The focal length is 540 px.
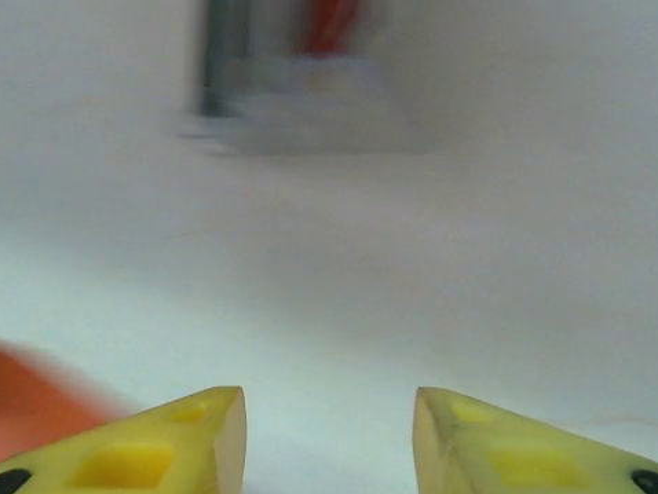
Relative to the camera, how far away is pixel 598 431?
18.5 cm

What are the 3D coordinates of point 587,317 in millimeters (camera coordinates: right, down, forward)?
(89, 24, 187)

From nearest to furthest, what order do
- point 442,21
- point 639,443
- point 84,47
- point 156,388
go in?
1. point 639,443
2. point 442,21
3. point 156,388
4. point 84,47

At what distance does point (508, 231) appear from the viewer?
0.197 m

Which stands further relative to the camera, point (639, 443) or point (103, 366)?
point (103, 366)

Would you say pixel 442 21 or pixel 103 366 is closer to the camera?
pixel 442 21

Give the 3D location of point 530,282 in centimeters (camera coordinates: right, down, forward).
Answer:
(7.2, 1.3, 19.4)

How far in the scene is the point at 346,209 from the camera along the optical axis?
0.217 meters

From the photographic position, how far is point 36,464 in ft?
0.220

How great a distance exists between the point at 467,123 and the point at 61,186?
19.8 cm

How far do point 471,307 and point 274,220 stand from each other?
86 millimetres

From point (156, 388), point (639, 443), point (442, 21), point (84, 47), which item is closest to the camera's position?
point (639, 443)

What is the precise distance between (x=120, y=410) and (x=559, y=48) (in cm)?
23.9

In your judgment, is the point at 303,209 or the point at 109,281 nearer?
the point at 303,209

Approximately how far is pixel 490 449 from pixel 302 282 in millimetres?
154

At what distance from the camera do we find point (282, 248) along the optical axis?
0.226 metres

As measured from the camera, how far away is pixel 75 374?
0.852 ft

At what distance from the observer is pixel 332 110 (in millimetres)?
220

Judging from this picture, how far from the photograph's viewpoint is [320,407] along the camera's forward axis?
8.60 inches

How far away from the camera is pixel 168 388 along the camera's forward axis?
0.242m

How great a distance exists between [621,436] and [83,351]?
228mm

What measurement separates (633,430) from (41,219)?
0.272m

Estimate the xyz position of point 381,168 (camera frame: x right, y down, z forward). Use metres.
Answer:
(0.021, -0.031, 0.213)
